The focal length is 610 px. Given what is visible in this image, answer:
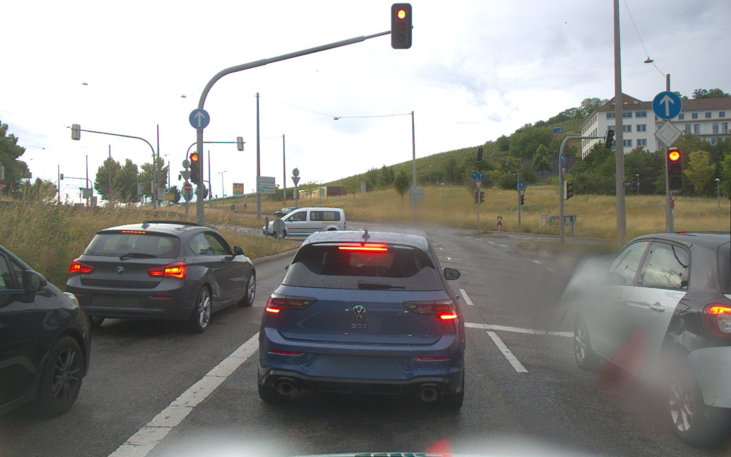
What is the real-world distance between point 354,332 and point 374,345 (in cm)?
19

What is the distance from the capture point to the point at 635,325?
18.4 ft

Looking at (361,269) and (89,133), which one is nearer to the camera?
(361,269)

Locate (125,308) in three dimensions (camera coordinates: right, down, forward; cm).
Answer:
(-312, 101, 777)

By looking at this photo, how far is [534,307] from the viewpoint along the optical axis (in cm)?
1218

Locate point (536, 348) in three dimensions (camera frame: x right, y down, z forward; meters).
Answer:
(2.16, 1.54, 8.06)

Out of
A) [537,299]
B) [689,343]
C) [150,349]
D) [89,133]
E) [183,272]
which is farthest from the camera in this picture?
[89,133]

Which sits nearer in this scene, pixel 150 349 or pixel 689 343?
pixel 689 343

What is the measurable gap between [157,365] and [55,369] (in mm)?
3078

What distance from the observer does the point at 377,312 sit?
469 cm

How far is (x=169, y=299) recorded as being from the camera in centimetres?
779

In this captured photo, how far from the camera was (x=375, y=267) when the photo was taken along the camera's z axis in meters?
4.86

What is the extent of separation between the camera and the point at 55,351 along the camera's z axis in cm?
473

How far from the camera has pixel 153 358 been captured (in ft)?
23.4

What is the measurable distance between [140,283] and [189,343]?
96 cm

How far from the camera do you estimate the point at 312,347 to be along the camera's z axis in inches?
184

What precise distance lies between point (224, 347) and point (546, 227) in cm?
4521

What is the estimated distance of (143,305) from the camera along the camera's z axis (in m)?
7.82

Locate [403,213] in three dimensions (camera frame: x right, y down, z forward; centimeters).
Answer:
(382, -129, 7433)

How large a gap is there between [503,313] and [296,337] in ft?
24.1

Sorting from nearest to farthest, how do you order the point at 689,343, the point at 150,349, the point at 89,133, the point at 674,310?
the point at 689,343 → the point at 674,310 → the point at 150,349 → the point at 89,133

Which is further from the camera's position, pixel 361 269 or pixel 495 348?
pixel 495 348

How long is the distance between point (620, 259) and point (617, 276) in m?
0.26
